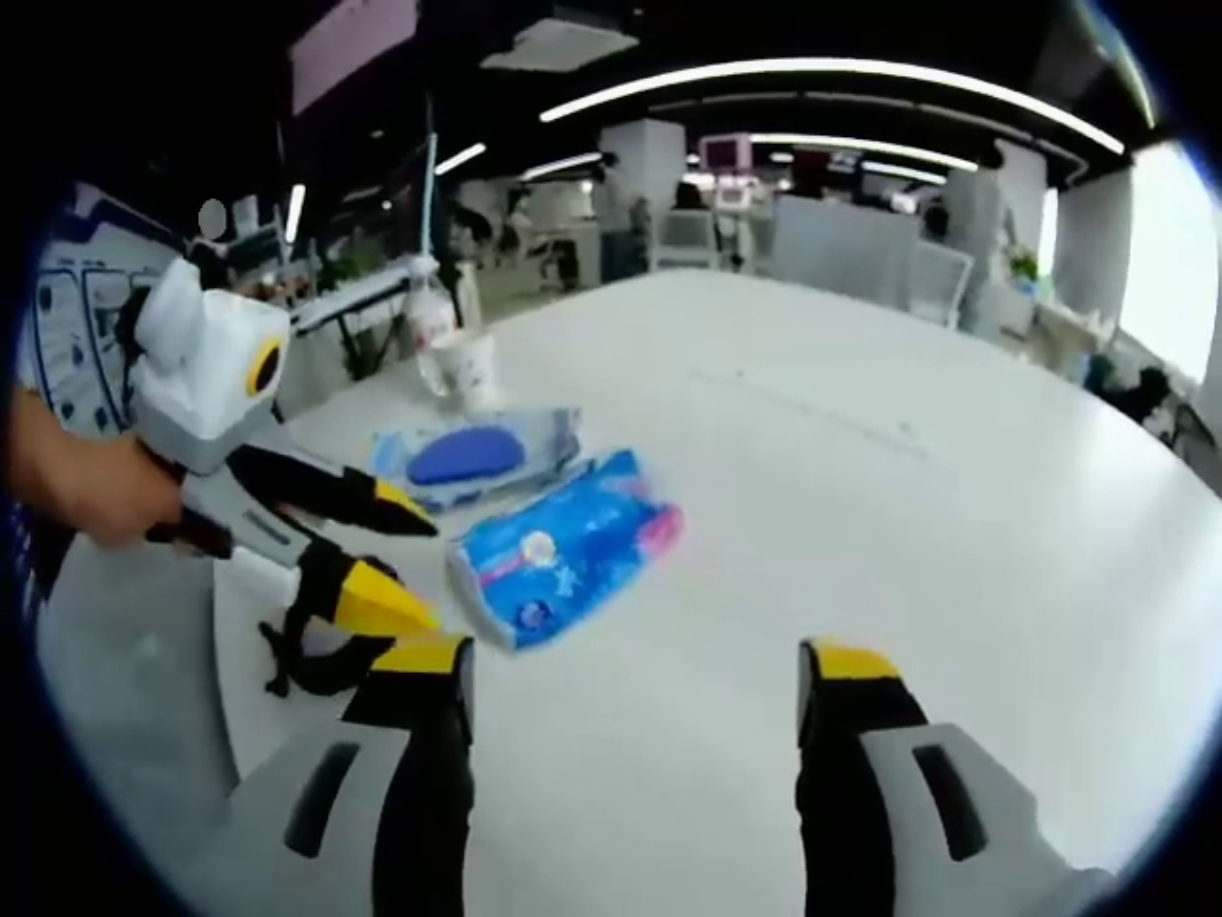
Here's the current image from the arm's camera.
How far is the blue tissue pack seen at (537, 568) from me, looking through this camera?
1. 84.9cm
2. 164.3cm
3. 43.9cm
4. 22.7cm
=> 4
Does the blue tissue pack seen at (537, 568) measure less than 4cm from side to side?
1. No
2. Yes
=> 1
